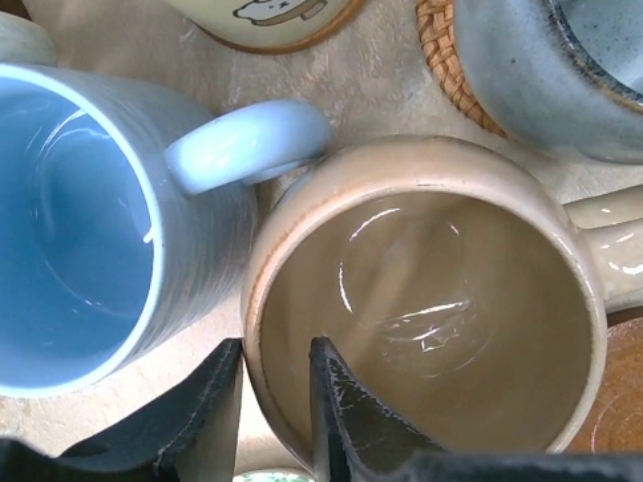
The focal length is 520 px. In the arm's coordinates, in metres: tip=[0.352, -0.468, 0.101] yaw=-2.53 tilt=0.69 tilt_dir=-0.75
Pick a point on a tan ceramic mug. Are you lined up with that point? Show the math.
Tan ceramic mug: pixel (433, 284)
Where the gripper would land if it went straight down: (279, 345)
Offset right in the image ≈ 0.049 m
Offset up in the image ≈ 0.009 m
Image right, in the arm's axes = (cos(yaw), sin(yaw)) = (cos(-2.53), sin(-2.53)) = (-0.819, -0.574)
Image up, in the arm's axes = (-sin(yaw), cos(yaw)) = (0.574, -0.819)
Move = offset right × image right + offset up × image up = 0.049 × (-0.819, -0.574) + 0.009 × (0.574, -0.819) = (-0.035, -0.035) m
Goal = tip + move = (0.352, -0.468) + (-0.035, -0.035) = (0.317, -0.503) m
Length of the move = √((-0.035)² + (-0.035)²) = 0.049 m
Lined up (within 0.02 m)? 0.049 ≥ 0.02, so no
